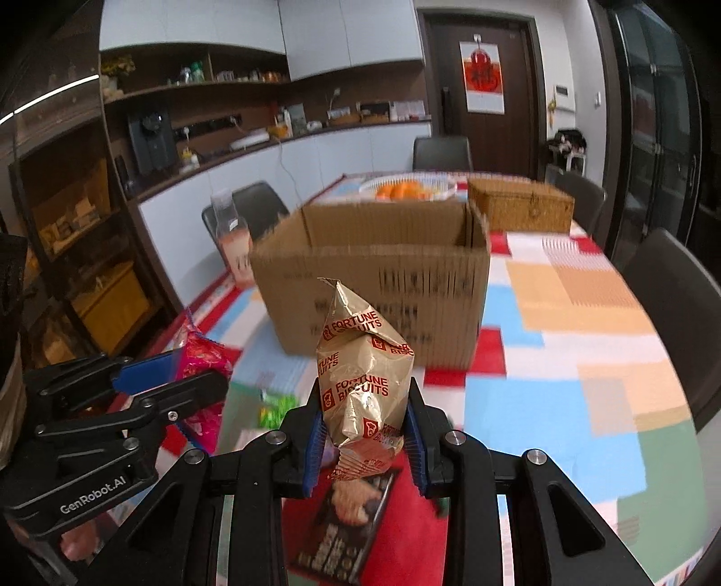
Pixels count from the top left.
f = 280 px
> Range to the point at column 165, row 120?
The point at column 165, row 120 sits about 912 mm away.
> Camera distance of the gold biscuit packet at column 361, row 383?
Close to 92 mm.
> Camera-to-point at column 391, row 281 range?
Roughly 237 mm.
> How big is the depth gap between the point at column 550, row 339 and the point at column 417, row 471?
My estimate is 234 mm.
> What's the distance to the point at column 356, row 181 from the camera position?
Estimated at 1094 mm.
